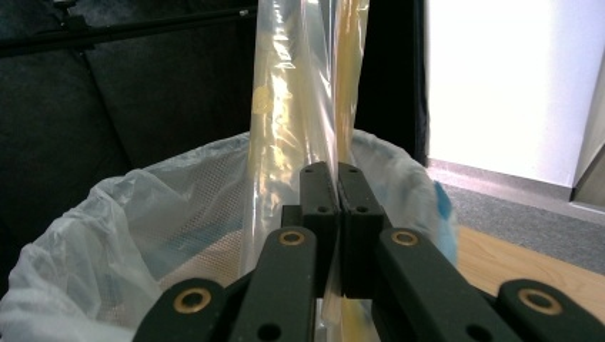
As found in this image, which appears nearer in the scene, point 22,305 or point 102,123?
point 22,305

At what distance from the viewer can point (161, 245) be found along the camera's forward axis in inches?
10.68

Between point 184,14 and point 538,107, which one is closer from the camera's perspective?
point 184,14

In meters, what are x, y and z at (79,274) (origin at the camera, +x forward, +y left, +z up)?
(0.193, 0.140, -0.065)

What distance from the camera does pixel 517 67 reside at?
1.415 metres

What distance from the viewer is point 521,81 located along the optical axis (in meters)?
1.427

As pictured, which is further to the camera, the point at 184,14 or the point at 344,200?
the point at 184,14

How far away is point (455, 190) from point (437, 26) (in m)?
0.887

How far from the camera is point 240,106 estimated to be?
1333 millimetres

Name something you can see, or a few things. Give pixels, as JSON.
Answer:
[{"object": "clear plastic bag", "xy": [300, 91]}]

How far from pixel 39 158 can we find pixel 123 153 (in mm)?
238

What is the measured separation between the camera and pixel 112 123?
1078 mm

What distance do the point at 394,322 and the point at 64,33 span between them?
117.7cm

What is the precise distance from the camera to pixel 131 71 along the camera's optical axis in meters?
1.056

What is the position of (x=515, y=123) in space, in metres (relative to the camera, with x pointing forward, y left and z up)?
(1.517, -1.053, 0.234)

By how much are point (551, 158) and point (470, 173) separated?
1.290 ft

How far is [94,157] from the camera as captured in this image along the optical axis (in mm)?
1080

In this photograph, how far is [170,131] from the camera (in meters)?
1.199
